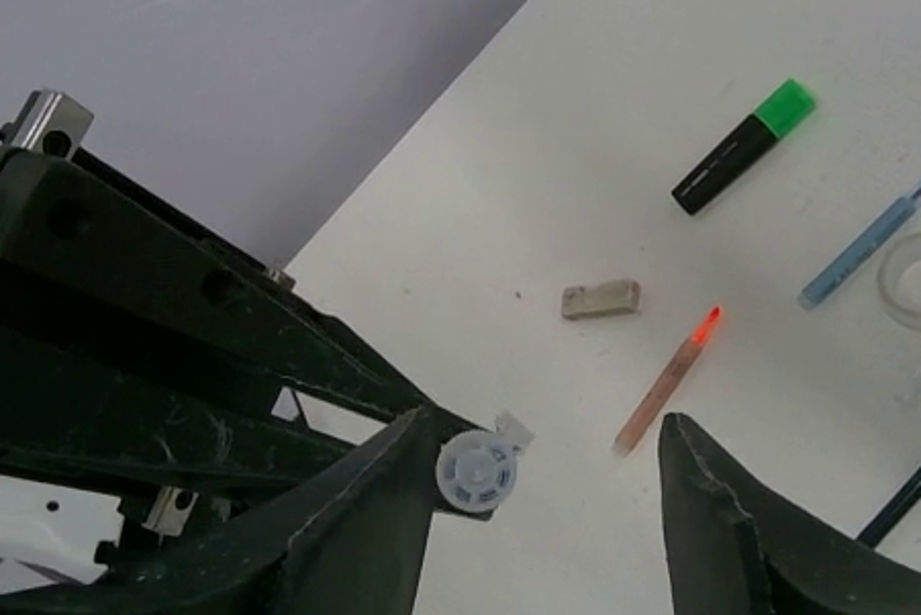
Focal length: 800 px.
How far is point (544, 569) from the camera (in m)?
0.489
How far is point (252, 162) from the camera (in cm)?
73.9
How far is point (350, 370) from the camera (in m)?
0.192
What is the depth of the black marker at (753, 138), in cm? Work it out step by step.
Actual size ≈ 10.5 cm
Endpoints: (682, 207), (805, 90)
Size in pixels = √((805 − 682)² + (207 − 90)²) = 170 px
Depth = focal length × actual size / size in pixels = 800 × 10.5 / 170 = 49.4 cm
